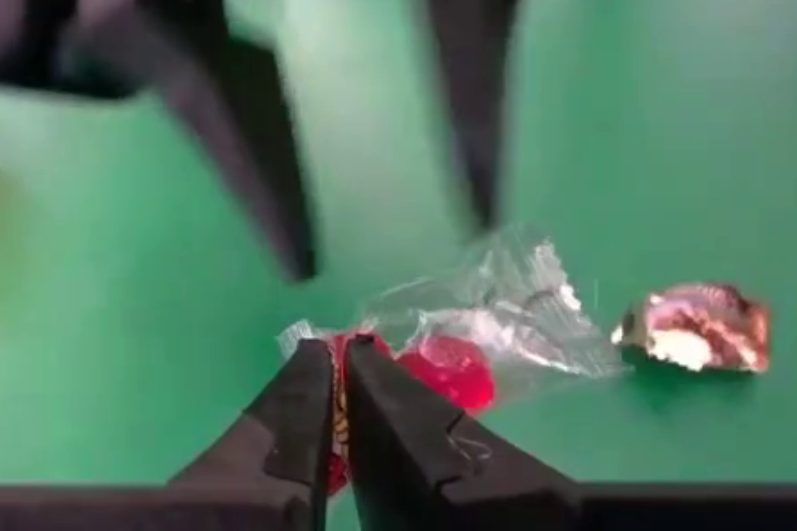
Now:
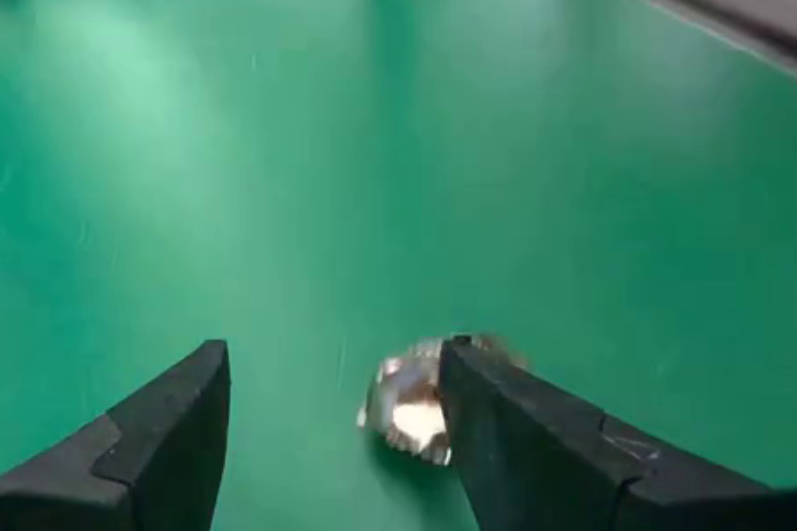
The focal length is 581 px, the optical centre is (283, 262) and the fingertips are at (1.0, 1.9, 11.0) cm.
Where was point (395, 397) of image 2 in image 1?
[653, 325]
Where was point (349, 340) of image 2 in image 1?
[604, 278]
